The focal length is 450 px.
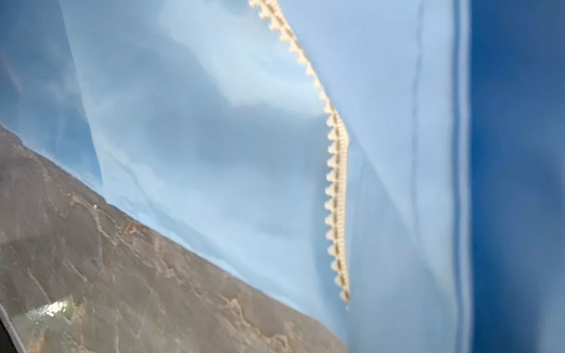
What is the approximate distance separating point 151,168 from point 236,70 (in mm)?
51

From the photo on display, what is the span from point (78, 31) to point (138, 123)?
1.72 inches

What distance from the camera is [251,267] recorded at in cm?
13.3

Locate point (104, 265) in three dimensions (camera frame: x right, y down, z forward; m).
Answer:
(-0.082, 0.039, 0.230)

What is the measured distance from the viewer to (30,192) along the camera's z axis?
28.5 cm

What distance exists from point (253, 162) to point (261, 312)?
0.05 metres

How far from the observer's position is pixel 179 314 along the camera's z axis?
0.619 feet

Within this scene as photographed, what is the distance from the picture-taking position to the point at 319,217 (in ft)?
0.37

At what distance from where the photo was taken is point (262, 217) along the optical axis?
0.12m

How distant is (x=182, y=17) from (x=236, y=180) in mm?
43

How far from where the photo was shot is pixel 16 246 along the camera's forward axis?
1.032ft

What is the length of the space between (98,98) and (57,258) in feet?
0.45

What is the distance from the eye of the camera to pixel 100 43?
0.16 m

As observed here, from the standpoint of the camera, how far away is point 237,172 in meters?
0.13

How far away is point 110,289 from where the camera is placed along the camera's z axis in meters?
0.23

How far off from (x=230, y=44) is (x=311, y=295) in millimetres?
64

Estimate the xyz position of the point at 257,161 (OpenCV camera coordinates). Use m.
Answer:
(-0.006, -0.004, 0.121)

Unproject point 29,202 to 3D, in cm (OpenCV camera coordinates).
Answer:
(-14.4, 1.4, 28.9)
